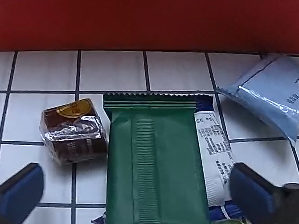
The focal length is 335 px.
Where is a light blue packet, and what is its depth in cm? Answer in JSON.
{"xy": [276, 94], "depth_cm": 20.1}
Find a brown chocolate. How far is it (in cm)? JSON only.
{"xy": [74, 132], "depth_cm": 17.0}
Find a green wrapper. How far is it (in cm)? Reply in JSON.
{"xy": [156, 170], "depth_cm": 15.7}
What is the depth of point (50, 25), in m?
0.21
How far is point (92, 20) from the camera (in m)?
0.21
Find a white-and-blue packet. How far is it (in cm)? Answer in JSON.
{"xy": [214, 152], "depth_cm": 17.8}
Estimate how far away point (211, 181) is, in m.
0.17
